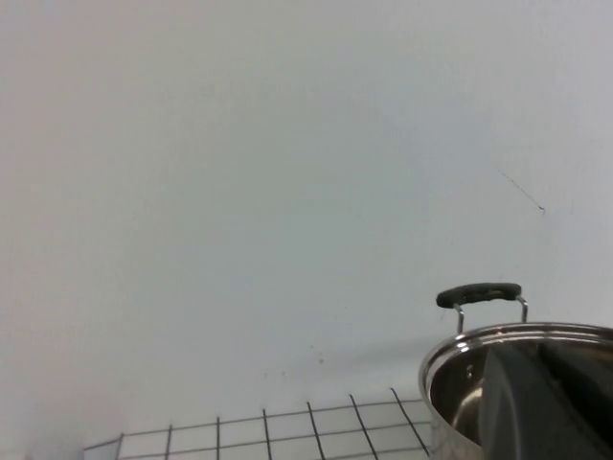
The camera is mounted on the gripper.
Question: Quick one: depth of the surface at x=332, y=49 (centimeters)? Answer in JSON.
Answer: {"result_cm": 56.3}

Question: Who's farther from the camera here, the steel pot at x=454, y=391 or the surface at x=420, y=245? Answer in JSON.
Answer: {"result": "surface at x=420, y=245"}

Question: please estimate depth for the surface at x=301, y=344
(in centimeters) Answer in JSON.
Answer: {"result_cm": 63.1}

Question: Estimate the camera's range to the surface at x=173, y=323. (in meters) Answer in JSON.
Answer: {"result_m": 0.590}

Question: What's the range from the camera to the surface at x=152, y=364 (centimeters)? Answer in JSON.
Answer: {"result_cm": 59.4}

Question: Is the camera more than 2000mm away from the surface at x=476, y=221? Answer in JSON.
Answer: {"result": false}

